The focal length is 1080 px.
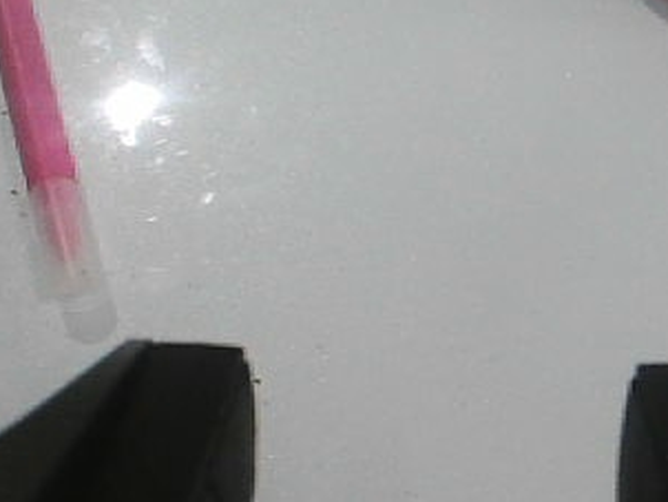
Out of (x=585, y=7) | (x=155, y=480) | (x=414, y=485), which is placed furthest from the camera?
(x=585, y=7)

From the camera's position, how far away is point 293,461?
1.088 feet

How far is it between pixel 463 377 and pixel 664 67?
138 millimetres

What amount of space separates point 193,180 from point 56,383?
77 millimetres

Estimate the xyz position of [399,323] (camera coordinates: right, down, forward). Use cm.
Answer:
(2.1, 2.3, 34.7)

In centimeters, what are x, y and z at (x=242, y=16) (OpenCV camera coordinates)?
(-3.3, -8.4, 39.1)

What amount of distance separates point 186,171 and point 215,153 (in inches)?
0.44

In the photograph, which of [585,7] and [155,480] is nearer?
[155,480]

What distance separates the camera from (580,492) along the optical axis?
32.6 centimetres

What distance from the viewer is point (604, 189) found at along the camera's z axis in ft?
1.192

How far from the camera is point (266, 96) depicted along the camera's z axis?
37.9cm

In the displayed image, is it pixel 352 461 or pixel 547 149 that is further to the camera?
pixel 547 149

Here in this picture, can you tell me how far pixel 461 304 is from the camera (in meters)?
0.349

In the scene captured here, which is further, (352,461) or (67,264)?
(67,264)

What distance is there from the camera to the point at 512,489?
327 millimetres

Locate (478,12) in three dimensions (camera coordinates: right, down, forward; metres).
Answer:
(0.053, -0.088, 0.390)

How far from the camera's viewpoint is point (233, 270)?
0.355 meters

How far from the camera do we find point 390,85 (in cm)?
38.0

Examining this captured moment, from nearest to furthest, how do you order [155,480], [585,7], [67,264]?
[155,480]
[67,264]
[585,7]

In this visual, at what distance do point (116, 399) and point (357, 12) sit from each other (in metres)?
0.304

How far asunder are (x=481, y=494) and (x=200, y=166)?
140 millimetres

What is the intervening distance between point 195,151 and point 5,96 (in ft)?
0.219

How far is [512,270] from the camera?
1.158 feet
